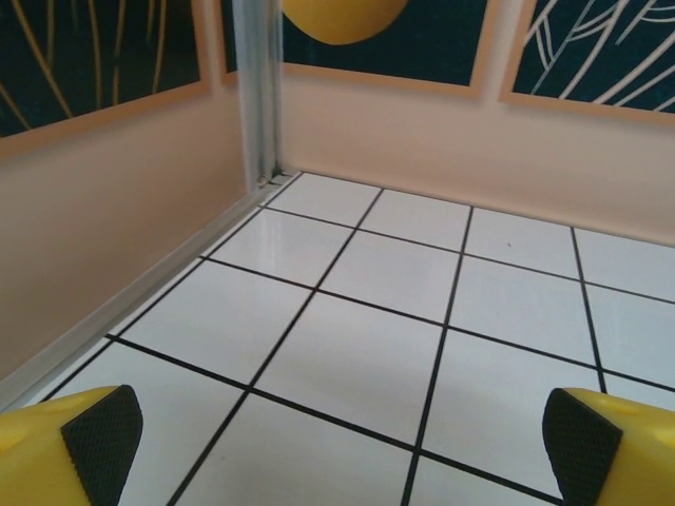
depth from camera for the spot at pixel [173, 118] 38.5 cm, roughly.
So how far away from us is the spot at pixel [614, 284] in this picture? I'd estimate 34.4 cm.
What's the distance to the spot at pixel [164, 207] from the camera position? It's about 39.2 cm away.
Please verify whether the lens is less than 70 cm from the spot at pixel [262, 140]. yep
Let me know the depth of the spot at pixel [116, 23]. About 30.9 cm.
